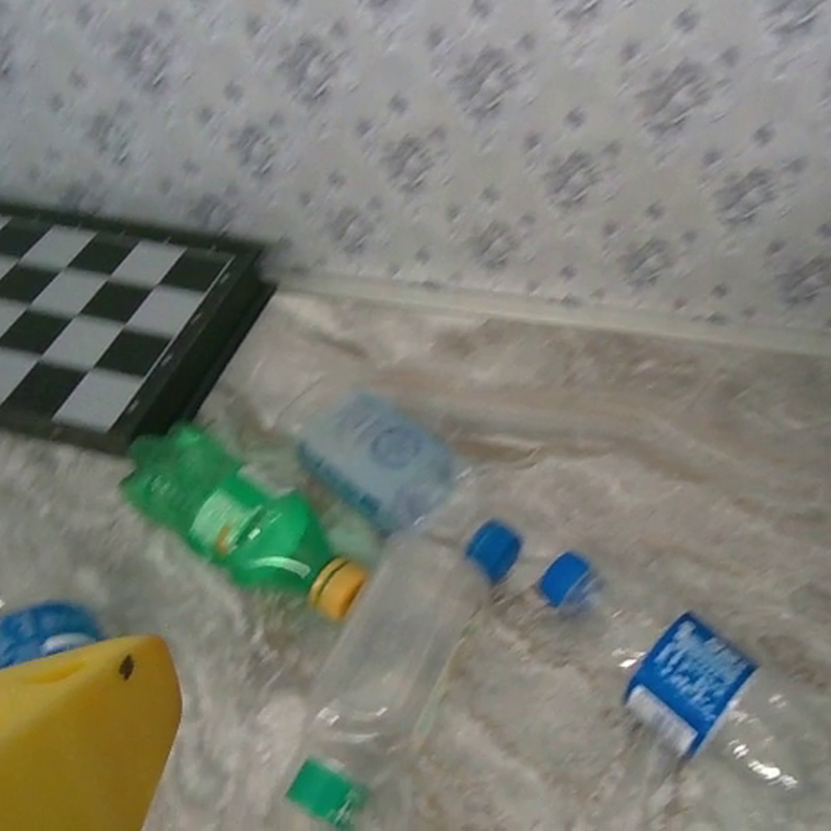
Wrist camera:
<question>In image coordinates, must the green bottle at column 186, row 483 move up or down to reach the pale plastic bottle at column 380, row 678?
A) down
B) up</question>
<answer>A</answer>
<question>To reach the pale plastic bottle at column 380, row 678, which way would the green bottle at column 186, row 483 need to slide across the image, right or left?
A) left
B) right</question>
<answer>B</answer>
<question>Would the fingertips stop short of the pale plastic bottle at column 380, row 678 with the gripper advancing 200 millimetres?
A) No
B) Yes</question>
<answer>A</answer>
